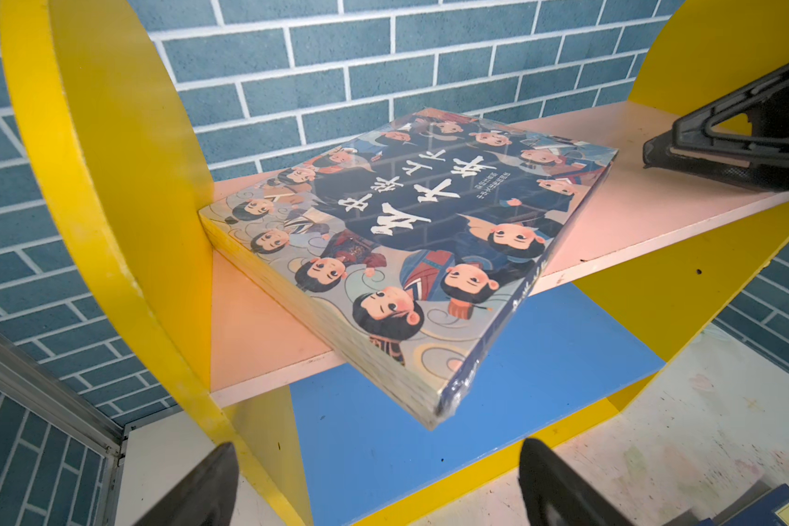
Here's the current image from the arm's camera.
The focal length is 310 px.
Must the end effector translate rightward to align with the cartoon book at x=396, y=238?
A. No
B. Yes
B.

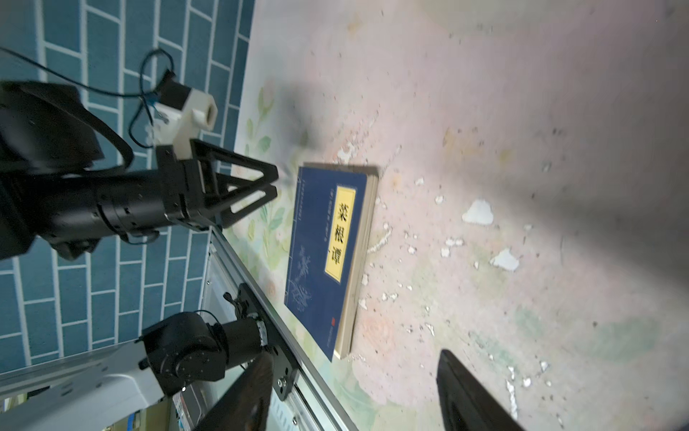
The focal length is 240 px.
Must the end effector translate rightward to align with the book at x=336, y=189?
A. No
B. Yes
A.

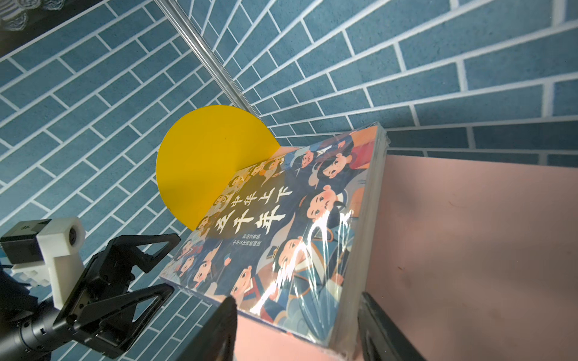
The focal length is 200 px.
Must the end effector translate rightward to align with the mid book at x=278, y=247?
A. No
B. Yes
A.

